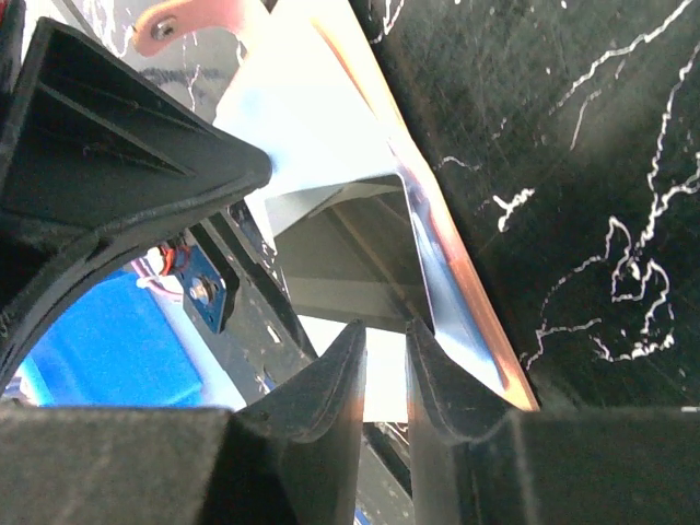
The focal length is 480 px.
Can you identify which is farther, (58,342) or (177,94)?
(58,342)

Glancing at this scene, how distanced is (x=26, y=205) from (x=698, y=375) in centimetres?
16.8

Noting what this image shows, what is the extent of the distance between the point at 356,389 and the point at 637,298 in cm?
7.0

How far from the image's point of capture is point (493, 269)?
13.9 centimetres

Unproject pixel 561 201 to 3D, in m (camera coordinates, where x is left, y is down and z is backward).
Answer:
(-0.053, -0.015, -0.114)

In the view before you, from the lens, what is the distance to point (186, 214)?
157mm

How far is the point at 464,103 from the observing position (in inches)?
4.95

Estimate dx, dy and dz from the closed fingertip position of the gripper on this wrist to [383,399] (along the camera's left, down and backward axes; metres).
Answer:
(-0.003, 0.037, -0.049)

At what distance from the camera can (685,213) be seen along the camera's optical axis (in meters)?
0.094

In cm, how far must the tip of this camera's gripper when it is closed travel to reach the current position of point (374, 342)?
3.6

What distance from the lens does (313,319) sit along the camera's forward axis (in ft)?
0.691

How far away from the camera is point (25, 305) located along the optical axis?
106 millimetres

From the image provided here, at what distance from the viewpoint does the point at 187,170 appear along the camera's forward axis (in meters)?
0.158

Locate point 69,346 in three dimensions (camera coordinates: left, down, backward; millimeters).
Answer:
(230, 69, -408)

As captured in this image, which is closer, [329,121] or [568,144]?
[568,144]

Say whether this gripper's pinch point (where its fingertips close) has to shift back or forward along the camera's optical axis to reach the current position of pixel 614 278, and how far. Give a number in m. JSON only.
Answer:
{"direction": "back", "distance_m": 0.038}

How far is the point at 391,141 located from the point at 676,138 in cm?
7.8

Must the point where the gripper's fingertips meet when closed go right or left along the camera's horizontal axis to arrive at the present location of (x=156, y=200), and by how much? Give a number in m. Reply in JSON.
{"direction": "left", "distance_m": 0.068}

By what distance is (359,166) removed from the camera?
0.158 m

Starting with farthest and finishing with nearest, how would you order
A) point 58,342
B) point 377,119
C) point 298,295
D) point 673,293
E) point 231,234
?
point 58,342, point 231,234, point 298,295, point 377,119, point 673,293

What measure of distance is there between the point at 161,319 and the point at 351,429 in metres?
0.404

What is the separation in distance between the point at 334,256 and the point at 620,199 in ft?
0.350

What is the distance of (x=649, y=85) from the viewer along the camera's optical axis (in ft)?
0.297

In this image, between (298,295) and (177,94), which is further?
(177,94)

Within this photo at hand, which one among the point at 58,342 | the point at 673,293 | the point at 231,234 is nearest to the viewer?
the point at 673,293

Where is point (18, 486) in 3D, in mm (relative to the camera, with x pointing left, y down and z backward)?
(22, 15, -32)

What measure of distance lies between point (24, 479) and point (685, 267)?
0.379ft
